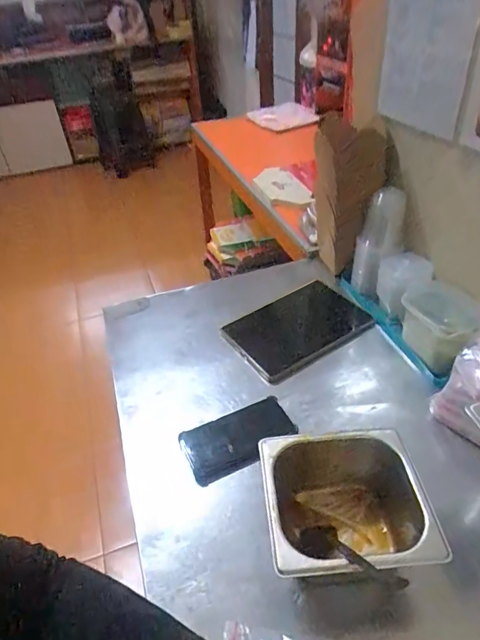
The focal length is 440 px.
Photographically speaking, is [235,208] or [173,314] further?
[235,208]

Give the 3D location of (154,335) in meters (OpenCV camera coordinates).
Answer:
(-0.164, 0.029, 0.846)

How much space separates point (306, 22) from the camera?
182.1 centimetres

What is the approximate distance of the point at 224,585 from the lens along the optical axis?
522mm

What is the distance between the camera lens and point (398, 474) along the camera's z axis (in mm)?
572

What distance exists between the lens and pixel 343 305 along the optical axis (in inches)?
34.31

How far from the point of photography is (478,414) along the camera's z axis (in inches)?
20.56

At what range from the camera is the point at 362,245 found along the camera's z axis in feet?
2.878

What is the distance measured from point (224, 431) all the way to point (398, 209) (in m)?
0.511

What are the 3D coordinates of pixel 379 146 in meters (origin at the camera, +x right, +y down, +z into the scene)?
(0.257, -0.318, 0.814)

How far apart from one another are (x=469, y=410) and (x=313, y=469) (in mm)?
202

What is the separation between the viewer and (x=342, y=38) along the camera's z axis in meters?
1.284

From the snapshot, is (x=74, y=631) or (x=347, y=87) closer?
(x=74, y=631)

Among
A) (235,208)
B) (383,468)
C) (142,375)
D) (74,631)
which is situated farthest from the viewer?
(235,208)

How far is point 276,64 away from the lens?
231.6cm

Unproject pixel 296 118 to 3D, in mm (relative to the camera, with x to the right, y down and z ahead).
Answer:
(235, -839, 1849)

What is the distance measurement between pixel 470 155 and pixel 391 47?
234 mm

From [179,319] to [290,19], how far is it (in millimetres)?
1963

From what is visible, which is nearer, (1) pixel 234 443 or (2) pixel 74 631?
(2) pixel 74 631

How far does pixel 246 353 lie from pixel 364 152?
0.434 meters

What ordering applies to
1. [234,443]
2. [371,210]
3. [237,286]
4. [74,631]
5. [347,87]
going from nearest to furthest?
[74,631] → [234,443] → [371,210] → [237,286] → [347,87]

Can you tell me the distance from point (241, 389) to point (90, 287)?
7.090 ft

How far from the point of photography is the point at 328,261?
0.941m
